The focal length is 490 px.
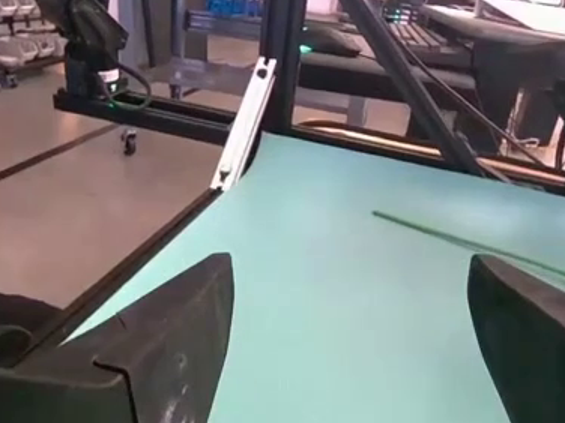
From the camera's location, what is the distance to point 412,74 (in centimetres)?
47.7

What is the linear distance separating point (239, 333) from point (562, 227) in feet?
1.086

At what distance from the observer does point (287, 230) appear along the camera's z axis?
0.402 m

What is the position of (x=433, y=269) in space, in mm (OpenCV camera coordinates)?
(117, 45, 371)

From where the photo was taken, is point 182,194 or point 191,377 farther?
point 182,194

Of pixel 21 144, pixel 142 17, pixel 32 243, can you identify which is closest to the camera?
pixel 32 243

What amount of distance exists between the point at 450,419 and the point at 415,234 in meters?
0.189

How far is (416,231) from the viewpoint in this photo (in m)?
0.420

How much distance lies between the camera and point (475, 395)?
0.869 feet

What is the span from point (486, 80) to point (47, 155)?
2423mm

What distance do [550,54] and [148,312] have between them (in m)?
0.299

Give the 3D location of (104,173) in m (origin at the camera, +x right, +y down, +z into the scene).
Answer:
(-0.903, -0.197, 2.516)

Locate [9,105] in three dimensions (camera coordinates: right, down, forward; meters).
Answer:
(-1.810, -0.707, 3.289)

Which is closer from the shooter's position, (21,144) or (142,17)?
(21,144)

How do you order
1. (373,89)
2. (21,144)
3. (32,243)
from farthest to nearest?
(21,144)
(32,243)
(373,89)

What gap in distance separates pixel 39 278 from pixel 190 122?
1400 millimetres

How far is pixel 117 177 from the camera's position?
2477 mm

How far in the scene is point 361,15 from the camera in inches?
18.34

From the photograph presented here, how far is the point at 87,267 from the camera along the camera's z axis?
180.5 centimetres

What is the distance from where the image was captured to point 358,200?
0.456 m

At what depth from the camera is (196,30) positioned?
3087 mm

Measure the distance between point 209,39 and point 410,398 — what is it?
10.877 ft

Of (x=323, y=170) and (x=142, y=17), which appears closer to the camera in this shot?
(x=323, y=170)
